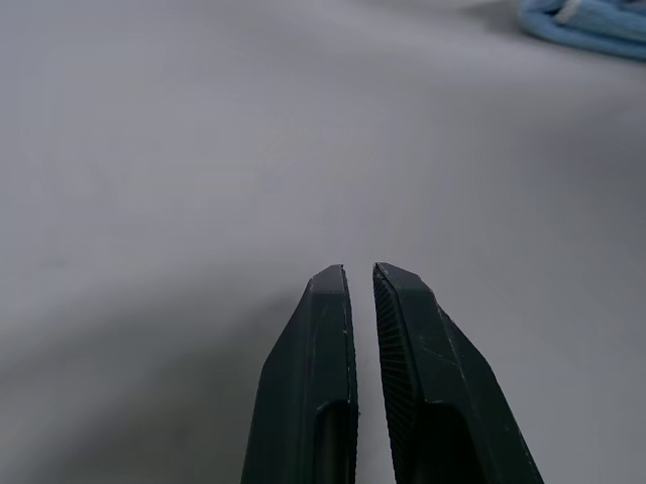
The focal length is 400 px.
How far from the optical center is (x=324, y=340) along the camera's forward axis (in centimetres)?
6.6

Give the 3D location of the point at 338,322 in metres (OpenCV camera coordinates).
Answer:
(0.003, 0.014, 0.070)

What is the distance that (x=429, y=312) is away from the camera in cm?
7.2

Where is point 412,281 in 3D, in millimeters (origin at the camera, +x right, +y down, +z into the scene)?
(18, 8, 81)

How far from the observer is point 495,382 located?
6.3cm

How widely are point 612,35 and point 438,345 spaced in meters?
0.402

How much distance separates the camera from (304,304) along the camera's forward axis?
0.076 m

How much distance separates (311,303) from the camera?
7.4 centimetres

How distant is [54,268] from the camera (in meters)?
0.127

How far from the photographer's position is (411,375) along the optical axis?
0.062 m

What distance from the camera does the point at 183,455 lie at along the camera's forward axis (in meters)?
0.085

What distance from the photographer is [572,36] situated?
13.46 inches

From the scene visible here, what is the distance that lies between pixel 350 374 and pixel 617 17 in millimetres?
413

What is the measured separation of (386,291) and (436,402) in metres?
0.027

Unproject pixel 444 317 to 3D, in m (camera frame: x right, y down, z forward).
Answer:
(0.022, 0.013, 0.072)
